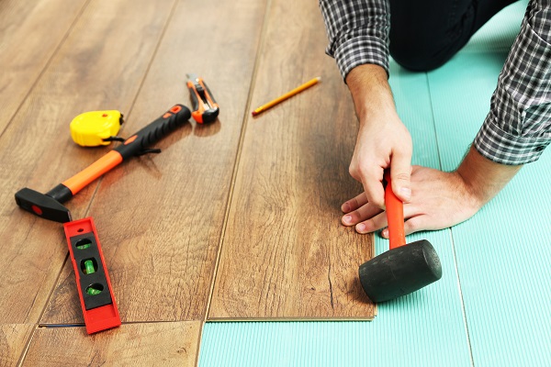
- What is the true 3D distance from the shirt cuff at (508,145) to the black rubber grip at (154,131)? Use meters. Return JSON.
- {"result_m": 0.59}
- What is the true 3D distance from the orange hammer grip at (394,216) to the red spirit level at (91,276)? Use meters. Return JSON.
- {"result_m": 0.44}
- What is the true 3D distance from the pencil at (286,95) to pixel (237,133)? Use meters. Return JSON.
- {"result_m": 0.13}
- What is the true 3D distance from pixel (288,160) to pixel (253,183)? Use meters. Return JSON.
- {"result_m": 0.08}
